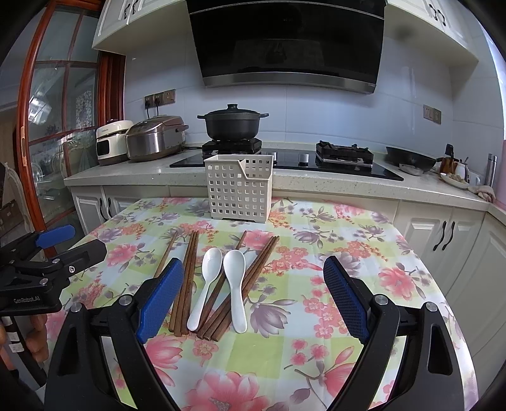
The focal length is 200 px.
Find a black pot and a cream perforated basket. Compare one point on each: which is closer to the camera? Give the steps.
Black pot: pixel (232, 124), depth: about 67.9 cm
Cream perforated basket: pixel (239, 180), depth: about 42.4 cm
Comparison: 42.4 < 67.9
Closer to the camera: cream perforated basket
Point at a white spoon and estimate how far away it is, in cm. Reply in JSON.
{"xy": [213, 257], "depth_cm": 31.2}
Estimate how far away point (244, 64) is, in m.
0.76
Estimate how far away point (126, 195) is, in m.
0.65
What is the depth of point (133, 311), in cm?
6.5
